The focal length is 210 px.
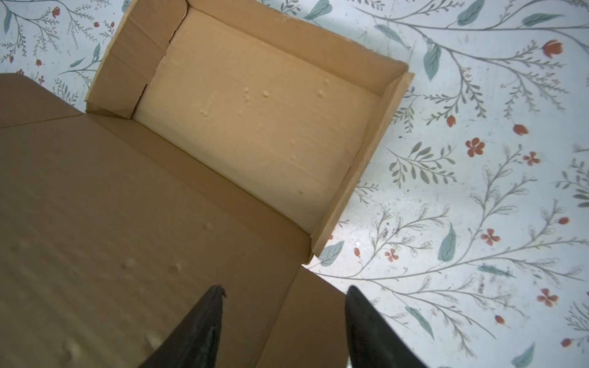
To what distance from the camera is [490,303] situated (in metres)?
0.188

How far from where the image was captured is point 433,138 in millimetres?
204

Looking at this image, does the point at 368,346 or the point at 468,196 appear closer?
the point at 368,346

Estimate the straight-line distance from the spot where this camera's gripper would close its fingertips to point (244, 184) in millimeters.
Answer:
157

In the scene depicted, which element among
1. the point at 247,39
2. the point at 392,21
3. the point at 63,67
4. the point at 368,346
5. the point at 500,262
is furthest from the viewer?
the point at 63,67

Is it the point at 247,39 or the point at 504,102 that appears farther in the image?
the point at 247,39

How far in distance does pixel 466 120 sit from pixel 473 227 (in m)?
0.095

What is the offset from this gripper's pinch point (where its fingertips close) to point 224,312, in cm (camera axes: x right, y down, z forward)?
(-3.3, 2.3, 2.7)

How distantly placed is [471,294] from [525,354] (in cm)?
5.8

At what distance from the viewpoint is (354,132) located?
8.57 inches

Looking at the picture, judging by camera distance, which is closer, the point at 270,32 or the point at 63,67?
the point at 270,32

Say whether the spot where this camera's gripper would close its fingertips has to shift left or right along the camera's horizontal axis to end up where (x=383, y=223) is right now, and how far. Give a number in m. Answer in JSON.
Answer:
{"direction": "right", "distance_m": 0.102}

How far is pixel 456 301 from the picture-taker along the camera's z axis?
0.193m

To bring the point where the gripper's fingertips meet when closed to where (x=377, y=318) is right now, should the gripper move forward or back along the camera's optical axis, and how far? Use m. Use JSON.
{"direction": "back", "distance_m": 0.021}

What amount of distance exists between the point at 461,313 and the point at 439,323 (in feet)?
0.071

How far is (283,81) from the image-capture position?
23.4cm

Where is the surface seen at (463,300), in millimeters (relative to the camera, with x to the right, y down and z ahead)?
(168, 106, 192)

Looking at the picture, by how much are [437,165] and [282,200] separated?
0.158 m

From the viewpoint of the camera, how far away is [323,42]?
0.651 ft

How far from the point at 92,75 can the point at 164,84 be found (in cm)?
12.0

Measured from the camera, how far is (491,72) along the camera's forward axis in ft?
0.645

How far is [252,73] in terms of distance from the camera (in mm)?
242

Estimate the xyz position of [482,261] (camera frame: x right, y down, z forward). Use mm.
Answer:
(184, 71, 191)

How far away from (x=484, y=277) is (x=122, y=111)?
0.424 metres

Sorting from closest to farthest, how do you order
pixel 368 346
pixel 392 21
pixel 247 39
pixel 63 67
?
pixel 368 346 < pixel 392 21 < pixel 247 39 < pixel 63 67

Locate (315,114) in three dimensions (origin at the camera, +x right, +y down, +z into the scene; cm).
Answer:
(3.4, -6.6, 22.6)

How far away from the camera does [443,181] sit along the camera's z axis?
7.88 inches
